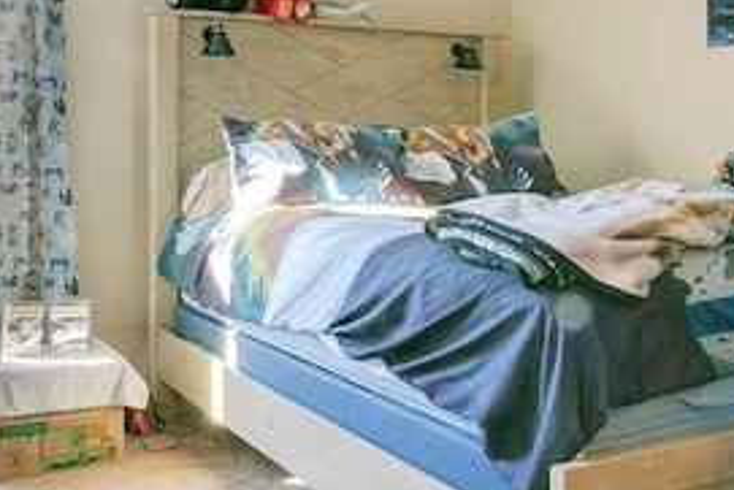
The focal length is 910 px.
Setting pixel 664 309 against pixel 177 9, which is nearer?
pixel 664 309

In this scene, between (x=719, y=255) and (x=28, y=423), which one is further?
(x=28, y=423)

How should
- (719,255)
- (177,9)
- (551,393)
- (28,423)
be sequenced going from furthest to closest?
1. (177,9)
2. (28,423)
3. (719,255)
4. (551,393)

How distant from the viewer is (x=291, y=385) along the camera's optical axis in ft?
7.93

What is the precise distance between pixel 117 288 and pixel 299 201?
926mm

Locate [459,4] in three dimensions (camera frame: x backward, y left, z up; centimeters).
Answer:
(-410, -41, 110)

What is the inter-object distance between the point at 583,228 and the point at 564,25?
8.40 ft

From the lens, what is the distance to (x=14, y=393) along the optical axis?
275 centimetres

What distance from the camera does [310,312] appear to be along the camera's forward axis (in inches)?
87.2

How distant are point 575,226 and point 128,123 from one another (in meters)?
2.16

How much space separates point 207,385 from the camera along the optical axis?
2.94 meters

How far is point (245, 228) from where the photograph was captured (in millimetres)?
2744

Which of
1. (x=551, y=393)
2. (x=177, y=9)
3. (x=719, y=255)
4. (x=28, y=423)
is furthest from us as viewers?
(x=177, y=9)

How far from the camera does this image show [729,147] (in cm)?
336

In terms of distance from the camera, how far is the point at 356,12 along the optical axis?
3583mm

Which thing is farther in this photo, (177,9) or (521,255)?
(177,9)

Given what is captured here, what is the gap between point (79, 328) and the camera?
3.01 meters

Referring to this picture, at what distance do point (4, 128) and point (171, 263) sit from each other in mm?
755

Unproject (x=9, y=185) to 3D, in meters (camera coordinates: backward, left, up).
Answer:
(-3.10, 1.26, 0.21)

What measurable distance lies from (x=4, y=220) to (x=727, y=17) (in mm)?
2671

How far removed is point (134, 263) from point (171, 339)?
1.19 ft

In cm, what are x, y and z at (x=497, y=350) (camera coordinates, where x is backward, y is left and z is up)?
(-162, -22, -18)

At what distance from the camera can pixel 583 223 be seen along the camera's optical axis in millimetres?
1711
